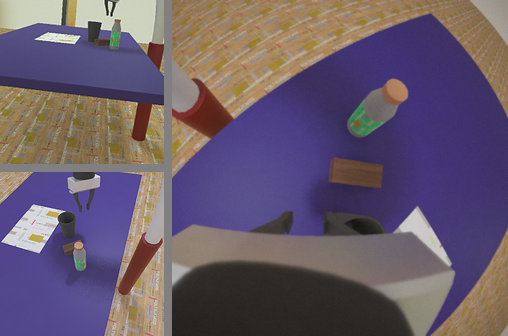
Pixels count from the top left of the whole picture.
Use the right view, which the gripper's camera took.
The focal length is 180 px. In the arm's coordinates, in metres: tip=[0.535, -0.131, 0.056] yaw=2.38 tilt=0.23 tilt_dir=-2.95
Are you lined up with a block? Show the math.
Block: pixel (355, 173)
Spot straight below the gripper: (302, 202)
Error right in the image ~ 0.083 m
Error up in the image ~ 0.048 m
Image right, in the arm's axes = (cos(yaw), sin(yaw)) = (cos(2.38), sin(2.38)) = (-0.724, 0.690)
Image up, in the arm's axes = (-sin(yaw), cos(yaw)) = (-0.690, -0.724)
Move = error right * image right + error up * image up = 0.083 * (-0.724, 0.690) + 0.048 * (-0.690, -0.724) = (-0.093, 0.023) m
Target = tip + move = (0.535, -0.131) + (-0.093, 0.023) = (0.442, -0.108) m
Length of the move = sqrt((-0.093)**2 + 0.023**2) = 0.096 m
Lined up (within 0.02 m)? 0.096 >= 0.02, so no
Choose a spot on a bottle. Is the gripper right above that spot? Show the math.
Bottle: pixel (377, 108)
Spot straight below the gripper: (302, 202)
Error right in the image ~ 0.089 m
Error up in the image ~ 0.124 m
Image right, in the arm's axes = (cos(yaw), sin(yaw)) = (cos(2.38), sin(2.38)) = (-0.724, 0.690)
Image up, in the arm's axes = (-sin(yaw), cos(yaw)) = (-0.690, -0.724)
Move = error right * image right + error up * image up = 0.089 * (-0.724, 0.690) + 0.124 * (-0.690, -0.724) = (-0.150, -0.028) m
Target = tip + move = (0.535, -0.131) + (-0.150, -0.028) = (0.385, -0.159) m
Length of the move = sqrt((-0.150)**2 + (-0.028)**2) = 0.153 m
Lined up (within 0.02 m)? 0.153 >= 0.02, so no
